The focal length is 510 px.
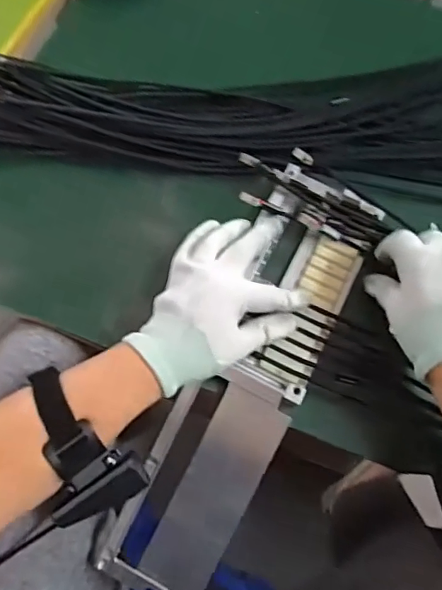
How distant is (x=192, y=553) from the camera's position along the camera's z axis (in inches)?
16.35

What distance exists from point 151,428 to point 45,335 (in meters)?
0.117

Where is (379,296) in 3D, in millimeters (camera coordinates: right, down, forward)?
(130, 2, 422)

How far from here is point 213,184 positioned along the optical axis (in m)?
0.488

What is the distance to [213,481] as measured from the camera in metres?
0.414

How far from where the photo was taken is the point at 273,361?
1.393 feet

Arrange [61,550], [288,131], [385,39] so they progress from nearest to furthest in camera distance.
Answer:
[61,550], [288,131], [385,39]

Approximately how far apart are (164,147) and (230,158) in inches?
2.54

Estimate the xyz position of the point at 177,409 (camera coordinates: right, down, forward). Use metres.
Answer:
(-0.036, 0.094, 0.418)

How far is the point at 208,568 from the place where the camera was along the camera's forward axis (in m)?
0.412

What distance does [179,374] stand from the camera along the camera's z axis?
0.378 metres

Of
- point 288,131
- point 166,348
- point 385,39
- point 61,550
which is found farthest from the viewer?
point 385,39

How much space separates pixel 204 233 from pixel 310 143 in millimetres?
138

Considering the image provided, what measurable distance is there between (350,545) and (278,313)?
237 millimetres

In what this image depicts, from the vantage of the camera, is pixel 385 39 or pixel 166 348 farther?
pixel 385 39

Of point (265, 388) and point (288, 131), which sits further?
point (288, 131)

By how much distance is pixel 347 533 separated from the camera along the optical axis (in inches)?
18.99

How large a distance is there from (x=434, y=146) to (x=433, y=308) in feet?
0.714

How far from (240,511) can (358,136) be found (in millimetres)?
356

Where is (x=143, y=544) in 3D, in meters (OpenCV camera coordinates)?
(-0.064, 0.205, 0.419)

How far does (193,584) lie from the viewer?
413 millimetres

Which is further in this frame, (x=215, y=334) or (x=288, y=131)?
(x=288, y=131)

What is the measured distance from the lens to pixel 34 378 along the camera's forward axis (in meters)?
0.375
